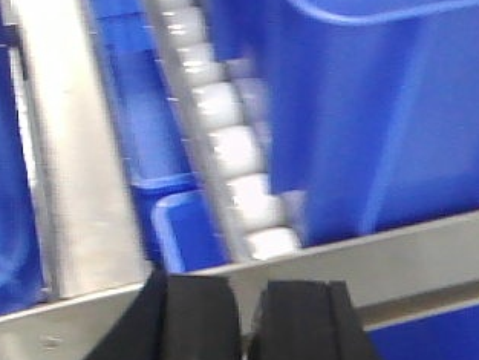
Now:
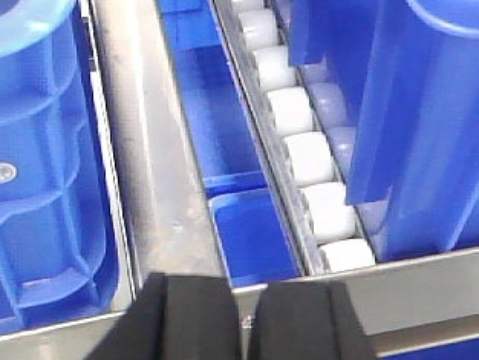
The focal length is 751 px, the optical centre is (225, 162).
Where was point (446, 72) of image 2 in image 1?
[335, 60]
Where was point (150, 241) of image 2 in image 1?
[75, 237]
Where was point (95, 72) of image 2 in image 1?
[18, 73]
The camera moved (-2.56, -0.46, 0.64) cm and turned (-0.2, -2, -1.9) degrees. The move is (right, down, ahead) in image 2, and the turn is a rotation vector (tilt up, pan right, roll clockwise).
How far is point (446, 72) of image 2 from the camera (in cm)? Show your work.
Same point in image 1: (335, 60)
Lens distortion: small
Corrected for the turn = (335, 60) rotated by (0.2, 2, 1.9) degrees = (365, 61)
Parallax in x = 365 - 446 = -81 px
Pixels from centre = 365 - 225 = 140 px
Depth = (focal length * move right - pixels from centre * move ahead) / parallax = (751 * (-2.56) - 140 * 0.64) / (-81) = (-1922.56 - 89.6) / (-81) = -2012.16 / (-81) = 24.8 cm
